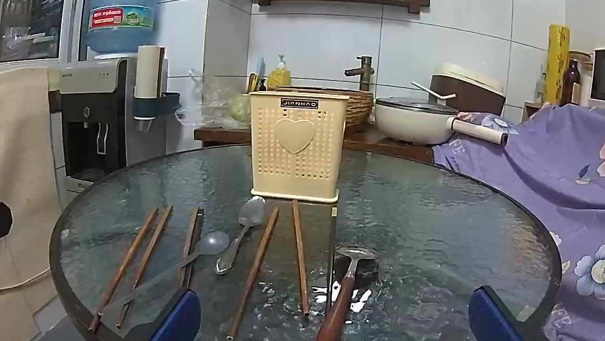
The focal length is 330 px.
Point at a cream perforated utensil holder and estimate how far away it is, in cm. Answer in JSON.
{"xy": [298, 129], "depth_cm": 46.7}
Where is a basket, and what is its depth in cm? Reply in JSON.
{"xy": [361, 102], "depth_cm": 108.9}
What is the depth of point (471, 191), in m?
0.626
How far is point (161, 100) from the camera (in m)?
0.942
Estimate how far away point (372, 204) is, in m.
0.516
